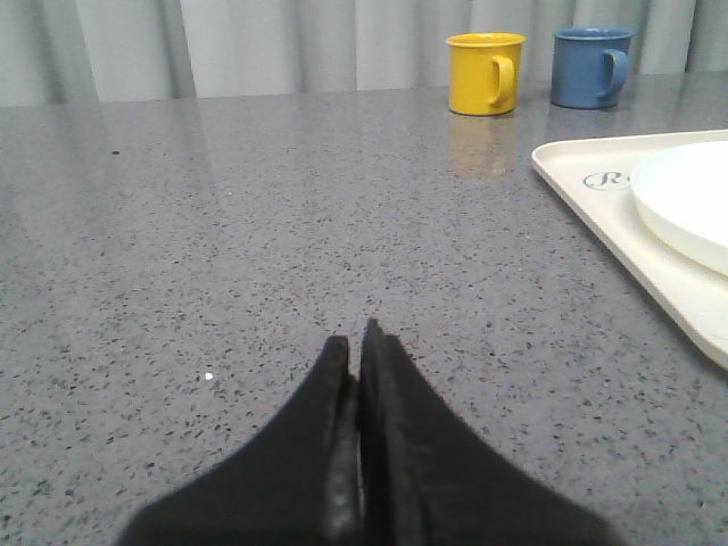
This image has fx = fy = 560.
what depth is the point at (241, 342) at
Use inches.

I'd say 9.5 inches.

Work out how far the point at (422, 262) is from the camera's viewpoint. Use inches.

Somewhere near 11.6 inches.

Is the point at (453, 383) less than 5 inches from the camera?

No.

